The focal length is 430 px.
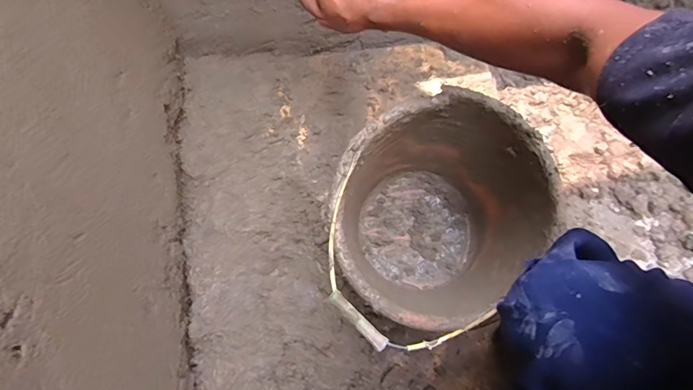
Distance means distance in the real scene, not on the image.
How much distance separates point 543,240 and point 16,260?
19.71 inches

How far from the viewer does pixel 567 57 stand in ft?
1.190

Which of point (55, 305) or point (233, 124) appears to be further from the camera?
point (233, 124)

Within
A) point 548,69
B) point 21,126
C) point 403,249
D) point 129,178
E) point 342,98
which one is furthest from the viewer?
point 342,98

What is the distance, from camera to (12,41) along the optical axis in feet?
1.110

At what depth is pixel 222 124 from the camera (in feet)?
2.359

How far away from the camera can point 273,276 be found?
668 millimetres

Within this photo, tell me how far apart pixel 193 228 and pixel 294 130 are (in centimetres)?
23.1

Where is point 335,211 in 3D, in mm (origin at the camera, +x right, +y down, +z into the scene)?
(-12, 19, 491)

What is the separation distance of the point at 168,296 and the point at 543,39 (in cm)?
50.5

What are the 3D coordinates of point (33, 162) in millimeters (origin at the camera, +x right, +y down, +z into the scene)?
(-247, -25, 337)

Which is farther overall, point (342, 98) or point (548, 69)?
point (342, 98)

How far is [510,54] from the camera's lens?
40.5 cm

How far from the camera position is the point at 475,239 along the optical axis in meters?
0.666

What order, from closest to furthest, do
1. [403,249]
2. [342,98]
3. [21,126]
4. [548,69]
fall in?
[21,126] → [548,69] → [403,249] → [342,98]

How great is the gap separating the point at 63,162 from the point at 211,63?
410 millimetres

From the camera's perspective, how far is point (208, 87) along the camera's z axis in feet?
2.393

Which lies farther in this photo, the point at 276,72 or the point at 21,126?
the point at 276,72

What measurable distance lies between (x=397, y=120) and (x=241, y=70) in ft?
1.124

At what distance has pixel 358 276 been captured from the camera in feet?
1.553

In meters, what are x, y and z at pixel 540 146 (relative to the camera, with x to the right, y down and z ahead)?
(0.236, -0.059, 0.522)

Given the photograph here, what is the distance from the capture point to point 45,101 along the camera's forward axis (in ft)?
1.215

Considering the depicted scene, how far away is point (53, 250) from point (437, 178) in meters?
0.521
